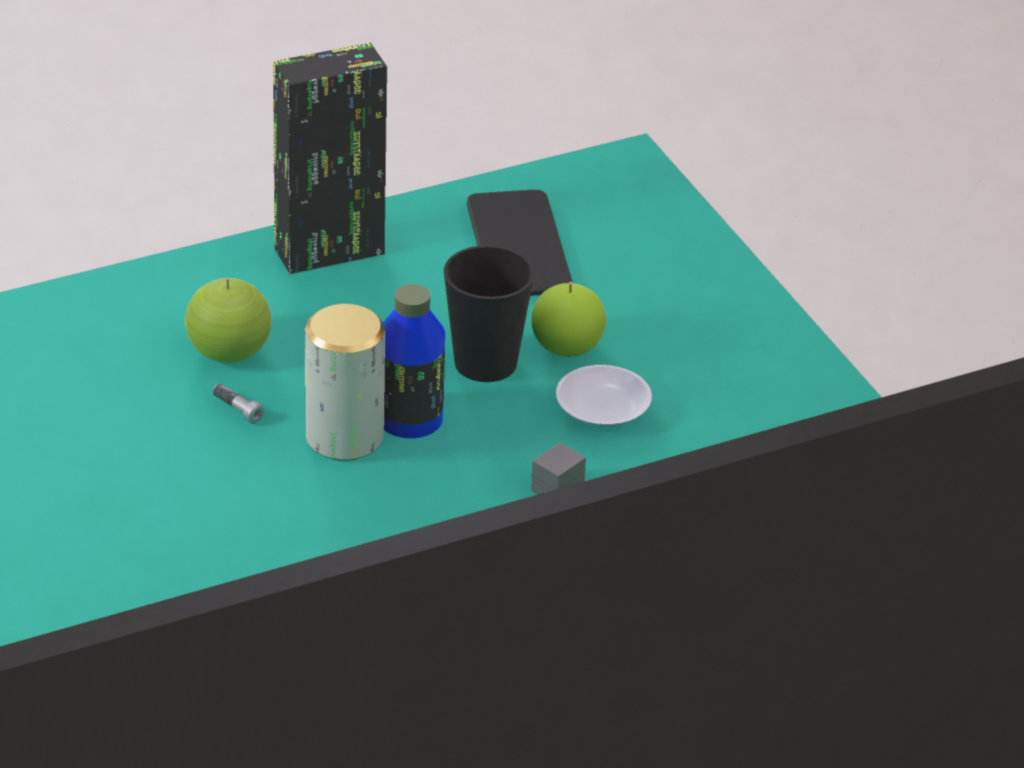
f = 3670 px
how far away is pixel [390, 182] from the camera in this shot
Reply in plain English.
The camera is 490 centimetres from pixel [390, 182].
checking depth order, pixel [761, 473] or the bolt seen at [240, 403] nearer the camera? Reply in plain English.
Pixel [761, 473], by the look of it.
Estimate how far from the lens the bottle seen at [413, 365] is. Reply in plain English.
Roughly 308 centimetres.
